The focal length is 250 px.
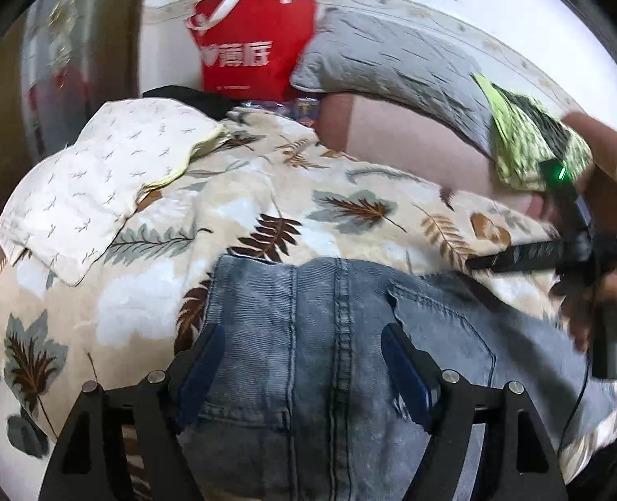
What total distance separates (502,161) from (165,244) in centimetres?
78.0

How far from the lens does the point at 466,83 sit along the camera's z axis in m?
0.469

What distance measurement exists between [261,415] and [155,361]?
93mm

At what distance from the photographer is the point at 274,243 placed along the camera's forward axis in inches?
11.19

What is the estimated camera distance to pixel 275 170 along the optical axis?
1.302 ft

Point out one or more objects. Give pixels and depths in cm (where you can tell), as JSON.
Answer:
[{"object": "leaf-print blanket", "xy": [229, 209], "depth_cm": 25.6}, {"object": "blue-grey jeans", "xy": [343, 347], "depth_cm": 16.1}, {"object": "white patterned pillow", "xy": [99, 184], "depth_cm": 25.6}, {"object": "green patterned cloth", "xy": [527, 139]}, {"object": "grey quilted cushion", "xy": [392, 62], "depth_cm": 47.6}, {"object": "red bag", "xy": [254, 46]}]

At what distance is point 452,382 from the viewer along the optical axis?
6.5 cm

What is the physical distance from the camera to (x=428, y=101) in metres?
0.511

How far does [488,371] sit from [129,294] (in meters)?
0.354

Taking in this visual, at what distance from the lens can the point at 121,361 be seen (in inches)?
5.45

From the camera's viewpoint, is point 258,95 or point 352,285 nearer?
point 352,285

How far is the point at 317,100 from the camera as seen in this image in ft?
1.928

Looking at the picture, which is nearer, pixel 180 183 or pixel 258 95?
pixel 180 183

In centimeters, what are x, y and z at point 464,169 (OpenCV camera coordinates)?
(43.3, -22.9, 57.0)

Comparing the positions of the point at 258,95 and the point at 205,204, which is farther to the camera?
the point at 258,95

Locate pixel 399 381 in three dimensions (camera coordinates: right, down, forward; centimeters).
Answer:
(3.6, 5.0, 8.3)

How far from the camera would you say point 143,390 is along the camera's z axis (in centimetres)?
5.7

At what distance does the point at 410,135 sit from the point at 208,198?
549 mm
